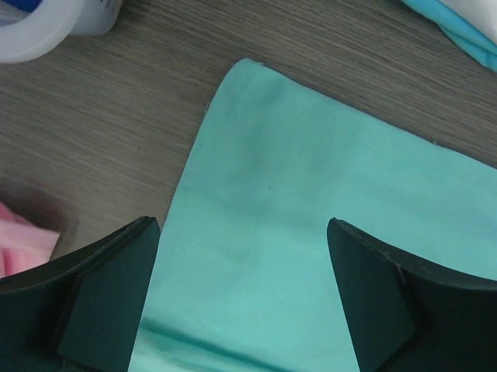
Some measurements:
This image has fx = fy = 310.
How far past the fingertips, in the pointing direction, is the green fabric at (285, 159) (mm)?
approximately 86 mm
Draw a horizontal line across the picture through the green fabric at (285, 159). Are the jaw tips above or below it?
below
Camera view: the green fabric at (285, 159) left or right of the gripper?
right
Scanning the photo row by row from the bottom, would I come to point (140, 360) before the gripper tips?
yes
